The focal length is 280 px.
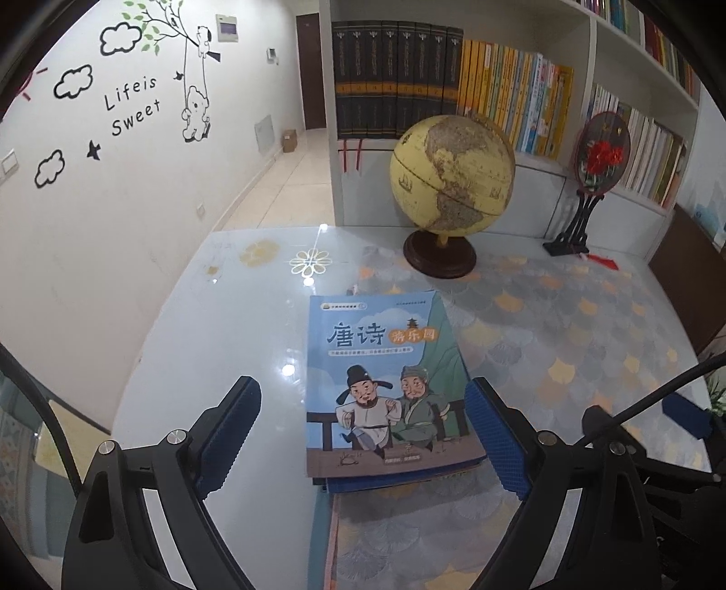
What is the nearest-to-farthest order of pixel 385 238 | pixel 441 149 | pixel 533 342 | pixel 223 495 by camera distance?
pixel 223 495, pixel 441 149, pixel 533 342, pixel 385 238

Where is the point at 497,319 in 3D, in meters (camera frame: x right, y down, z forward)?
(0.210, 0.025, 0.391)

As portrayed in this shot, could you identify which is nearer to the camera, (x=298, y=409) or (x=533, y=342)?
(x=298, y=409)

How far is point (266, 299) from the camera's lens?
444 millimetres

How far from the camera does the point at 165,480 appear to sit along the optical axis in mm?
48

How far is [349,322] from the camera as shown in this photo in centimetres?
32.2

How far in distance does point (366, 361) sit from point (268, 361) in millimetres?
156

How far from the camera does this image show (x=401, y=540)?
20.6cm

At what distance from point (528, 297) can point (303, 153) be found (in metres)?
3.322

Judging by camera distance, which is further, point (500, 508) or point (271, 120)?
point (271, 120)

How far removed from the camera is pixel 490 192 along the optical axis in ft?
1.011

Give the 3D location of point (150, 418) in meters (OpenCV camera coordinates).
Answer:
(-0.306, 0.170, 0.296)

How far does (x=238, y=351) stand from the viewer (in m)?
0.378

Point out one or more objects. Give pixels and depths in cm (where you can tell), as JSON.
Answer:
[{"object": "glass-topped table", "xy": [590, 345]}, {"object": "glossy counter", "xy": [254, 317], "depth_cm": 41.9}]

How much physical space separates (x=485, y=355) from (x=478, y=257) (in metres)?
0.223

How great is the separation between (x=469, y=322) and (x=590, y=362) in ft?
0.748

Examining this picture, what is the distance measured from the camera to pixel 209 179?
65.56 inches

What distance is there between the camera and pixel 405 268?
0.478m
